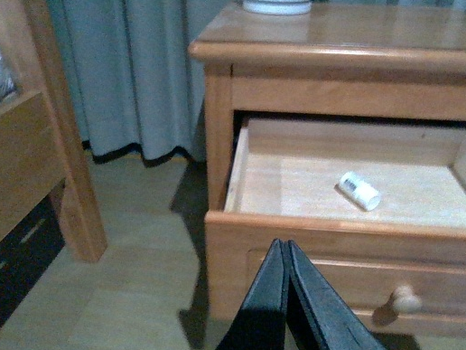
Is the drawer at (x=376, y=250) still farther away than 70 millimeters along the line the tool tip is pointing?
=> Yes
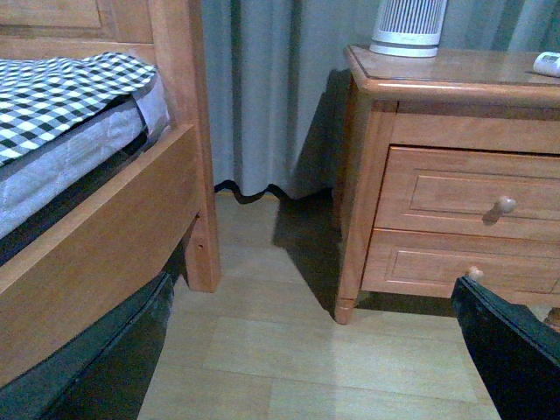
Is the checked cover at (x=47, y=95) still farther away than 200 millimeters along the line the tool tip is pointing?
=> Yes
